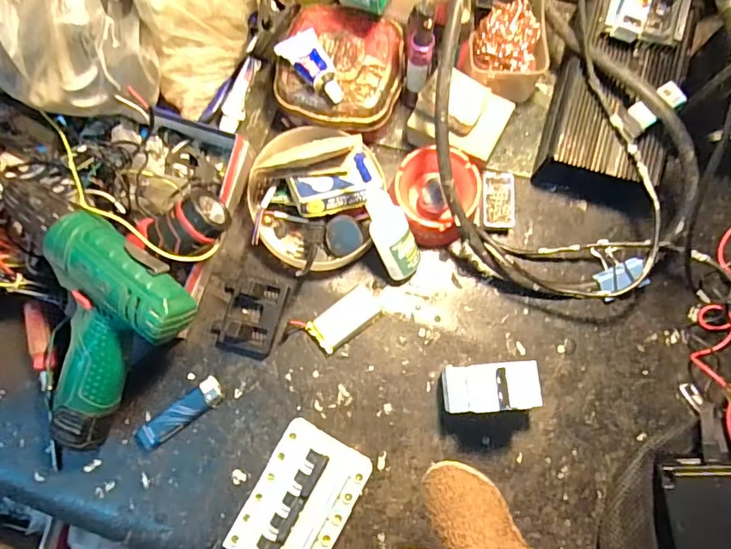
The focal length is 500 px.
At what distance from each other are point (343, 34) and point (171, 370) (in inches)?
13.98

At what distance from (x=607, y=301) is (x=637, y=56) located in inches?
9.07

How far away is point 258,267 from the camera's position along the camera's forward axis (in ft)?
1.603

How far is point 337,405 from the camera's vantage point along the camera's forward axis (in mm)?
462

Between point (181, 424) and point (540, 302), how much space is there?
0.352 meters

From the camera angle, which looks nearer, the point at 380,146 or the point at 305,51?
the point at 305,51

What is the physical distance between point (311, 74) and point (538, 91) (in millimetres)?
240

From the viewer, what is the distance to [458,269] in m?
0.491

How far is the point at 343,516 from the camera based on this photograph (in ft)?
1.334

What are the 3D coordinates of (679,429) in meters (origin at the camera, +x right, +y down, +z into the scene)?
(0.277, 0.137, 0.444)

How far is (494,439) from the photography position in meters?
0.458

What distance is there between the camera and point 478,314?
0.480 metres

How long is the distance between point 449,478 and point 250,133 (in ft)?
1.257

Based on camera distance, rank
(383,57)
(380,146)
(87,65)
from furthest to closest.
(380,146) > (383,57) > (87,65)

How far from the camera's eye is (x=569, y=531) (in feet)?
1.452

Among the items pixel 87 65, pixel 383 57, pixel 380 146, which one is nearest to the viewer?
pixel 87 65

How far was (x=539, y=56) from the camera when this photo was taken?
0.472 metres

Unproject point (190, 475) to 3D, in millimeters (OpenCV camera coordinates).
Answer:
(-158, 182, 457)

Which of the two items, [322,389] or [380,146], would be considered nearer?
[322,389]

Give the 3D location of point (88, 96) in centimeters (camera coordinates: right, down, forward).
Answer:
(-23.7, -15.3, 43.0)

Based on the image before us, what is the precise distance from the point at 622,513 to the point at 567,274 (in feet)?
0.698

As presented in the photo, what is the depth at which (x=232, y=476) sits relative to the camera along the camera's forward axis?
453 mm
